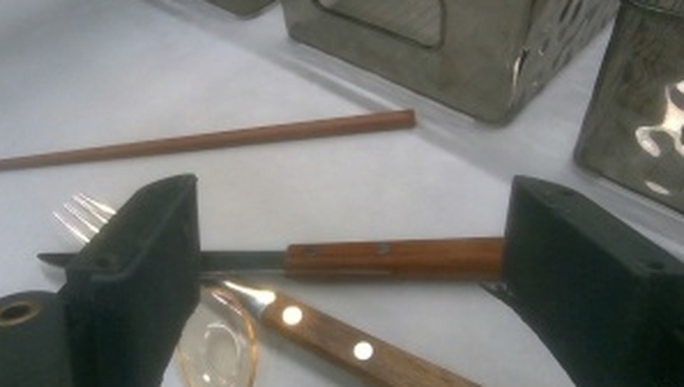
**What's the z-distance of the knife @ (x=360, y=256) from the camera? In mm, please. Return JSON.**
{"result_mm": 186}

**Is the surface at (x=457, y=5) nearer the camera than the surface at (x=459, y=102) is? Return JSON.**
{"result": true}

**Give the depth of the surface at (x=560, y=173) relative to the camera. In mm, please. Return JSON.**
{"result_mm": 219}

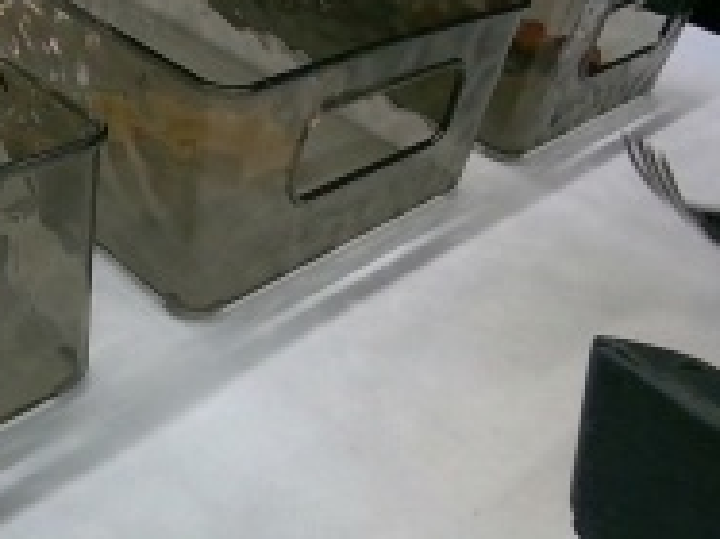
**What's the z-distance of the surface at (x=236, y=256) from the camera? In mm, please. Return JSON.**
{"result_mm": 246}

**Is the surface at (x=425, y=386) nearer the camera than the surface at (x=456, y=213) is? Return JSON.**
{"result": true}

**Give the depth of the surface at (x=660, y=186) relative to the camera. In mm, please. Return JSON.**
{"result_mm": 391}

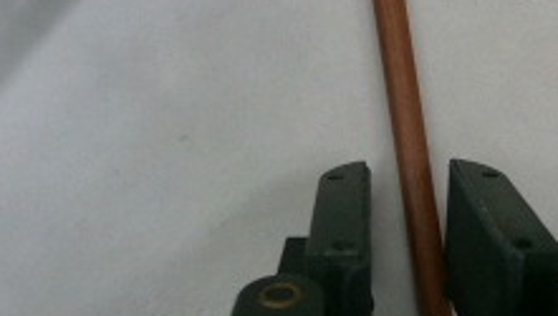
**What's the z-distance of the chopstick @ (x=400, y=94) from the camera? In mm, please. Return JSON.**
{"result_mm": 112}

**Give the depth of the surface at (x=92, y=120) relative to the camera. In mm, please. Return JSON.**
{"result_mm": 121}

